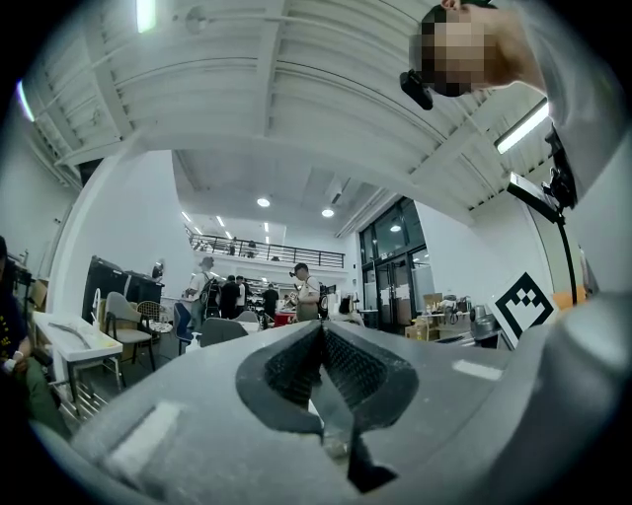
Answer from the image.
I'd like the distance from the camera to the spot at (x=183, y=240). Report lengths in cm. about 322.3 centimetres
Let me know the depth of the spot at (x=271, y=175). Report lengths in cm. about 534.3 centimetres
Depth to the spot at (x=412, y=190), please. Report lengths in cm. about 163.1 centimetres
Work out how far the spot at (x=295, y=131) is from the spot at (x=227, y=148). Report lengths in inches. about 26.9 inches
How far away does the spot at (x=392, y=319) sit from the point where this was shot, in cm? about 420.6 centimetres
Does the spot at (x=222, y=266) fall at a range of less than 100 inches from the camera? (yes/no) no
